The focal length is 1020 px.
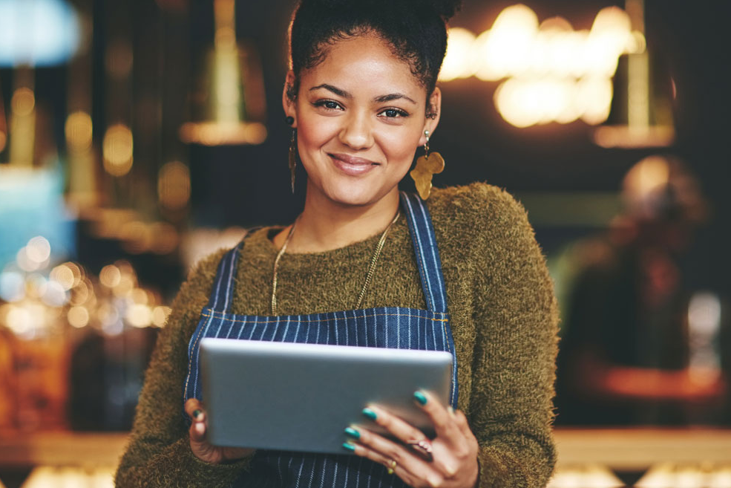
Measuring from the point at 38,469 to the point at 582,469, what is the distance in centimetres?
148

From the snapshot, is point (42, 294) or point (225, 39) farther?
point (225, 39)

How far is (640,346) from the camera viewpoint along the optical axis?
4986 mm

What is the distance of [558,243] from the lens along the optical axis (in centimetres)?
644

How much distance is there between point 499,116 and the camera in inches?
249

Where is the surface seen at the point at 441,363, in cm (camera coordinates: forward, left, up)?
(111, -8, -13)

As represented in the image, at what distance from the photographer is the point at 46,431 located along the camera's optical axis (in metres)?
2.97

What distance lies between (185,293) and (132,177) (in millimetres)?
4240

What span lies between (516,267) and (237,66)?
116 inches

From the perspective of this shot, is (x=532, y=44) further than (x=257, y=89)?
Yes

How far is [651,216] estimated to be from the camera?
16.5ft

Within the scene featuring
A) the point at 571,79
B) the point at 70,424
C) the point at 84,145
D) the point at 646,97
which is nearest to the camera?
the point at 70,424

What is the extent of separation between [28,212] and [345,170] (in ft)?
22.6

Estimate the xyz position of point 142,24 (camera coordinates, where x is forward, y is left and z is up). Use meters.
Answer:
(7.36, 1.62, 1.59)

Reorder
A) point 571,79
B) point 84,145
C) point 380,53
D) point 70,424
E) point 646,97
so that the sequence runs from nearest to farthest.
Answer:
point 380,53 < point 70,424 < point 646,97 < point 84,145 < point 571,79

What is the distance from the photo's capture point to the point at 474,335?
1457 mm

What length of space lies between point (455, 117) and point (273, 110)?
1.17 m

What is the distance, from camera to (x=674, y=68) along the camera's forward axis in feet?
20.8

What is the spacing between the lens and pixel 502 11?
6.26m

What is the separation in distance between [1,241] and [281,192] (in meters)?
2.55

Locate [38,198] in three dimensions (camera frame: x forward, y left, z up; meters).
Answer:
(7.93, 2.56, 0.35)

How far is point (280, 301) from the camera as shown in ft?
5.09

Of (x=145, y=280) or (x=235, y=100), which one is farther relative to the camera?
(x=145, y=280)
